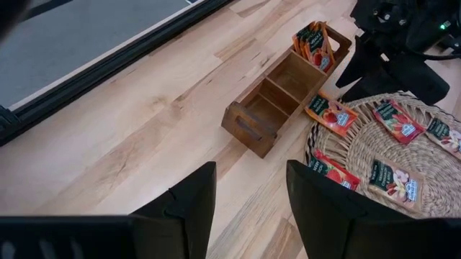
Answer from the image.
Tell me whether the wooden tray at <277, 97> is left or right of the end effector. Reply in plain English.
From what I can see, right.
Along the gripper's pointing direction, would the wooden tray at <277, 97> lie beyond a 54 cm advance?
No.
